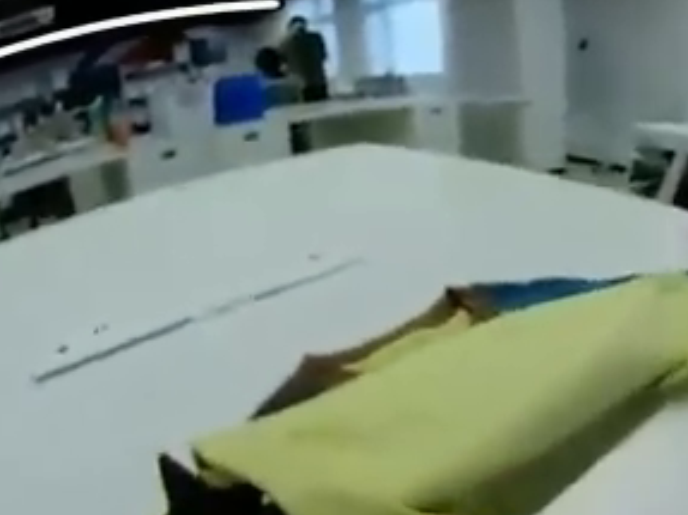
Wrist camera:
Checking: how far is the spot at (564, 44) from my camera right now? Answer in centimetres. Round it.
383
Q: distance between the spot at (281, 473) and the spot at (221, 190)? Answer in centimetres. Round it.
70
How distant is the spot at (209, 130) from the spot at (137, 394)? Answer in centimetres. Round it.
219
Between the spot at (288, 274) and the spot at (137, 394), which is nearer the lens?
spot at (137, 394)
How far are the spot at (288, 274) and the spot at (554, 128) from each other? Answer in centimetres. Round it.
413
